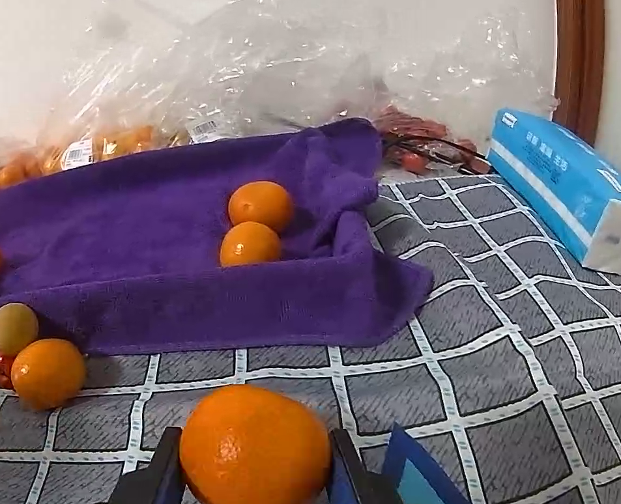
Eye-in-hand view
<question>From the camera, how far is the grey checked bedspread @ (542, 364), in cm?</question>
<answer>about 15.8cm</answer>
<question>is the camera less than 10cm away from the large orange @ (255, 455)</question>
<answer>yes</answer>
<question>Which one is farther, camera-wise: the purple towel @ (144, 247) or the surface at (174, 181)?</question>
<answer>the surface at (174, 181)</answer>
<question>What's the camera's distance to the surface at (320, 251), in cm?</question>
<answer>about 22.3cm</answer>
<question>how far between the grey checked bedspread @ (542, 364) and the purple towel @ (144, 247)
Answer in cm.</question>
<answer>about 24.3cm</answer>
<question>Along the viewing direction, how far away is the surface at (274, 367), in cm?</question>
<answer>about 16.7cm</answer>
